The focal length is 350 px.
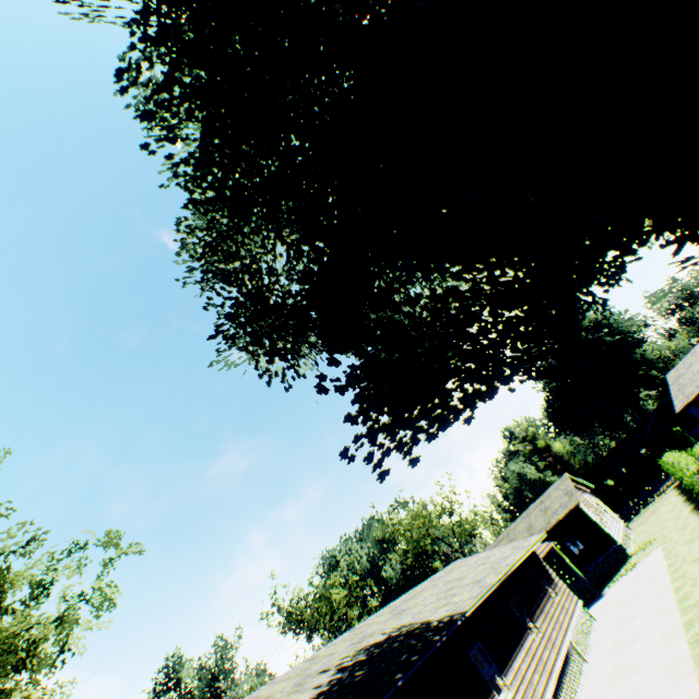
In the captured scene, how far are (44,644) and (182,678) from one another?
6882cm

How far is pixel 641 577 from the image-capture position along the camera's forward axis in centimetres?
2011

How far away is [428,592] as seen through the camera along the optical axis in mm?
17625

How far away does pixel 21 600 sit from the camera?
15391 millimetres

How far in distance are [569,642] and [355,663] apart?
12442mm

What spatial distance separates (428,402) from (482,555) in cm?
1914

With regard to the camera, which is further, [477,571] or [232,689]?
[232,689]

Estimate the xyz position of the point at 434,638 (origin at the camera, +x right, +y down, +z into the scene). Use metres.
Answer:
(2.49, 8.49, 10.27)

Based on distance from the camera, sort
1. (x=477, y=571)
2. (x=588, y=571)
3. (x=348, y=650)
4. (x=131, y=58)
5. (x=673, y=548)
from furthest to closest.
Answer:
1. (x=588, y=571)
2. (x=673, y=548)
3. (x=477, y=571)
4. (x=348, y=650)
5. (x=131, y=58)

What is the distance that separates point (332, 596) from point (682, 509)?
159ft

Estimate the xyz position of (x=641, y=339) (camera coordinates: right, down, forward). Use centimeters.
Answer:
(6223, -221, 7444)

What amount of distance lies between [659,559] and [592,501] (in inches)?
538

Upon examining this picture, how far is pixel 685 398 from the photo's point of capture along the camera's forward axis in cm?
2392

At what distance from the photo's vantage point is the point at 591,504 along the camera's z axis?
31797 millimetres

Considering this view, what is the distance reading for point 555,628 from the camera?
16641 millimetres

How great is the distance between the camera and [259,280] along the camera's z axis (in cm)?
1284

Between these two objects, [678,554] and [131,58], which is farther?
[678,554]

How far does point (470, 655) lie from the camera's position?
12.1 metres

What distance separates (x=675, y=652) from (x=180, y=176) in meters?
22.4

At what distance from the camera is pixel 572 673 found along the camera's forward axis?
14.9 m

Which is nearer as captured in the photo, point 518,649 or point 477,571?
point 518,649

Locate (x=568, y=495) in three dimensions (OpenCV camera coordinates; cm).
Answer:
(1844, 1228, 2944)

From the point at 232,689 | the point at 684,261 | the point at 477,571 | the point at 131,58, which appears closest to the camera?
the point at 684,261
